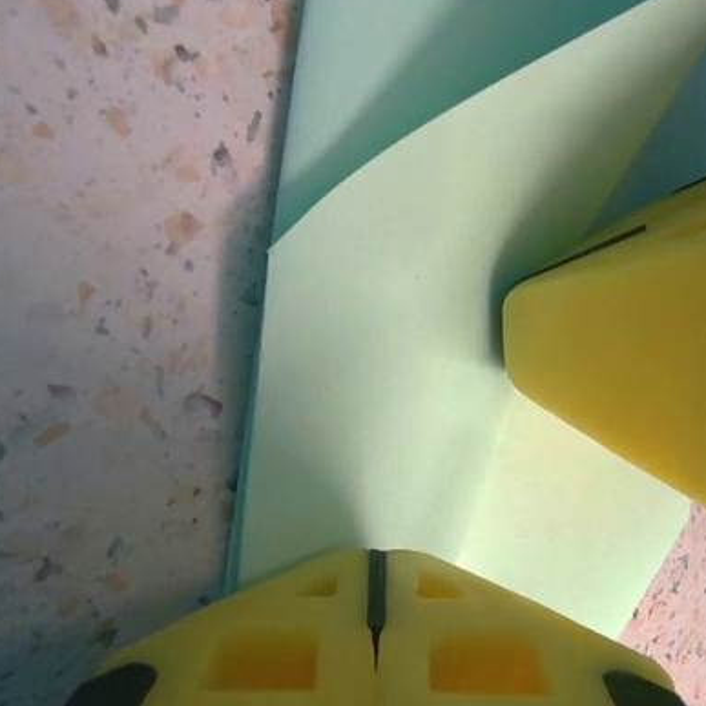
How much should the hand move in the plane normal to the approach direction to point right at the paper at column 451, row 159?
0.009 m to the right, 0.050 m up
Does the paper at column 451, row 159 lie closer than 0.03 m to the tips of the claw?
no
